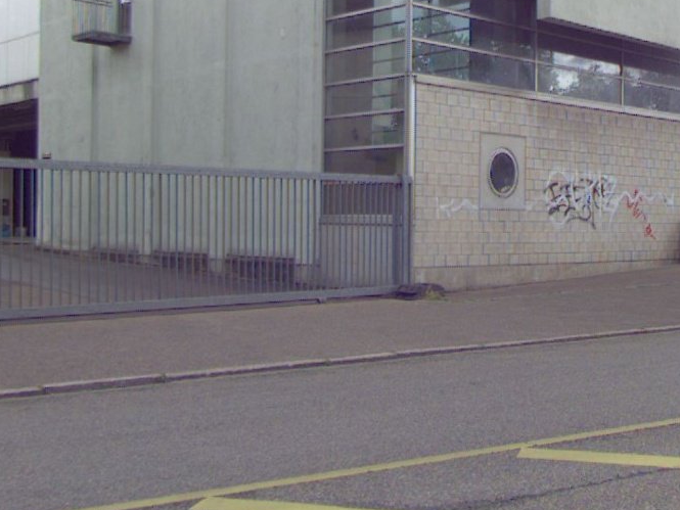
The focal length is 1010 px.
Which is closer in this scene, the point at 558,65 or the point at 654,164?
the point at 558,65

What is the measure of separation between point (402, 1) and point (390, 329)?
24.2 ft

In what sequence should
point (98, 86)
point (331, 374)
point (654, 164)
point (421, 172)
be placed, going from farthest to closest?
point (98, 86) → point (654, 164) → point (421, 172) → point (331, 374)

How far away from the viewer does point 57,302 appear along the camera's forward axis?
13274 millimetres

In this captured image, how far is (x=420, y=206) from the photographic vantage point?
700 inches

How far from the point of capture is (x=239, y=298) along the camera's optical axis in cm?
1522

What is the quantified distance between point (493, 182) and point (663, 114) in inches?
242

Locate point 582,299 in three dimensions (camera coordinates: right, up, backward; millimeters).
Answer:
(3694, -663, -15065)

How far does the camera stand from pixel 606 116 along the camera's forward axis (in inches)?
841

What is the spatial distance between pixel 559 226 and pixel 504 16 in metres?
4.29

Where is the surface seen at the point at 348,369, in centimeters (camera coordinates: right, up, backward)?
(10, -101, -939)

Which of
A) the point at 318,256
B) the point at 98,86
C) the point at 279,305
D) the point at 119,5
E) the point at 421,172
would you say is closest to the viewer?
the point at 279,305

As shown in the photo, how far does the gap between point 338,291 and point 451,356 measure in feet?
20.7

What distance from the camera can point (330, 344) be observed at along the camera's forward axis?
1095cm

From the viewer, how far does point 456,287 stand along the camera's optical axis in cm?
1711

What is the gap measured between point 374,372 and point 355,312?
15.2 feet

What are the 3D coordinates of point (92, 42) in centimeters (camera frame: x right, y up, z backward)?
(-624, 519, -2586)

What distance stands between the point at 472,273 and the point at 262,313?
251 inches

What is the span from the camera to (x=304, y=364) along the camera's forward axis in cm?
988

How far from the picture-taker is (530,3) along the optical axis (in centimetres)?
1829

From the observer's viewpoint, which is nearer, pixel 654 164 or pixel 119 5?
pixel 654 164

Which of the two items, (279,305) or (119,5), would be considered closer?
(279,305)

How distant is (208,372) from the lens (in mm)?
9655
